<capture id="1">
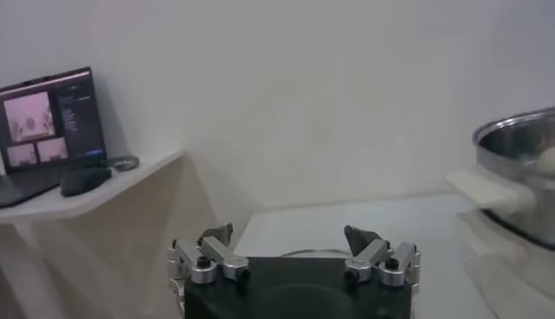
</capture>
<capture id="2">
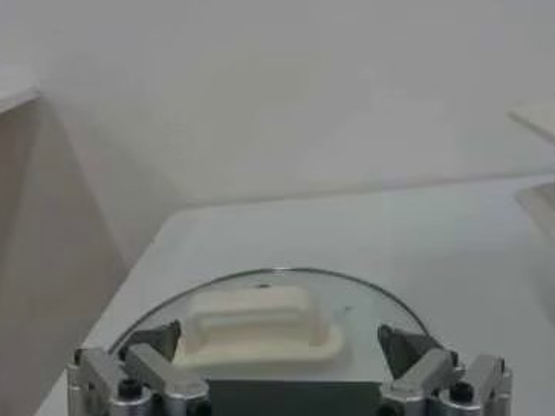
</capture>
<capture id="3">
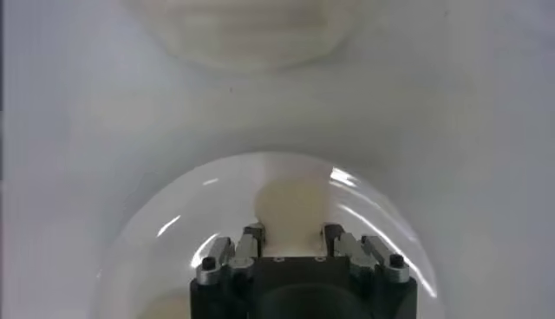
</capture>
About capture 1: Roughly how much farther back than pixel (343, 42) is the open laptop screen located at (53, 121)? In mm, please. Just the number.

142

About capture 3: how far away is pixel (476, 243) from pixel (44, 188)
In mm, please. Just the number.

433

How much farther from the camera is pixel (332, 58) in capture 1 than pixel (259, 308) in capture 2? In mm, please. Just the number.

276

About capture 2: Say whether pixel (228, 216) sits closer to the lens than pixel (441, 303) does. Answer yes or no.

no

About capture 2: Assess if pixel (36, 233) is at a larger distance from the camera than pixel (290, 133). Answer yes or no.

yes

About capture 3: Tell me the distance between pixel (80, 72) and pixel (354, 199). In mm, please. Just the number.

293

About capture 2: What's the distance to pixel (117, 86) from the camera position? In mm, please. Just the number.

688

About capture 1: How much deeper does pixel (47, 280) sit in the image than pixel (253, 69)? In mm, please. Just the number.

289

